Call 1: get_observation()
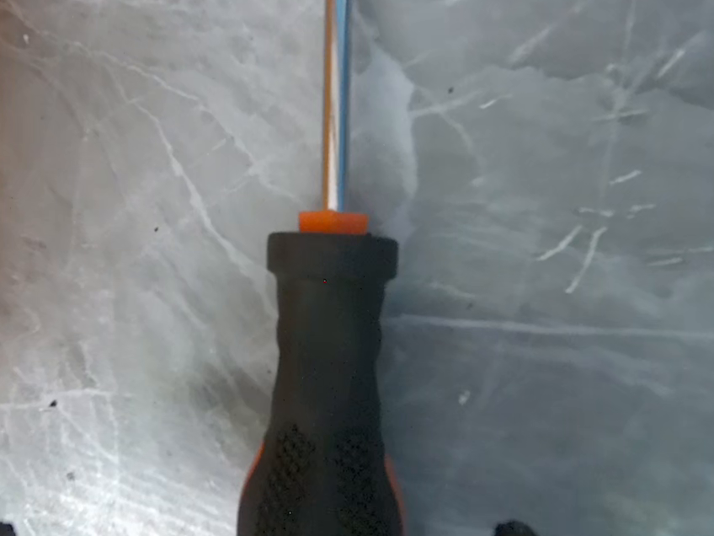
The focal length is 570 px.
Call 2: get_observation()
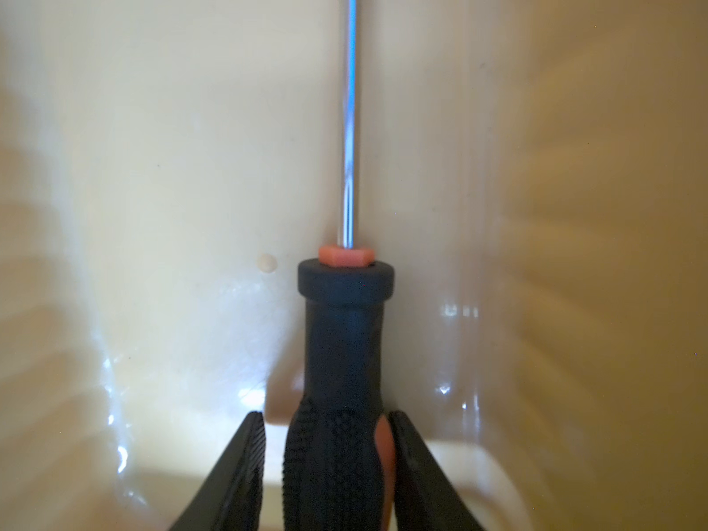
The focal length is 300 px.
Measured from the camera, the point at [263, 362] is 3.9 inches away.
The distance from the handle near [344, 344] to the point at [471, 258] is 1.7 inches.
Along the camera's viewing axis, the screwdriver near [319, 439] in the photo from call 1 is 4.0 inches out.
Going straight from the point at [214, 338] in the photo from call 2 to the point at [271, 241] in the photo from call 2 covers 1.5 inches.
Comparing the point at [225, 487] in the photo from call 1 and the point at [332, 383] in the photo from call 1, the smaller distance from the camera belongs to the point at [332, 383] in the photo from call 1.
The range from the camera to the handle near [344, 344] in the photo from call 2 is 2.9 inches.
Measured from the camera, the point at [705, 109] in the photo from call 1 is 4.4 inches away.
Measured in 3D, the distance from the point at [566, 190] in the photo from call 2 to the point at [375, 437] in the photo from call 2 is 2.7 inches.
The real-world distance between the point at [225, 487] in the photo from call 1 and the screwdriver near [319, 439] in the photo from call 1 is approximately 1.5 inches.
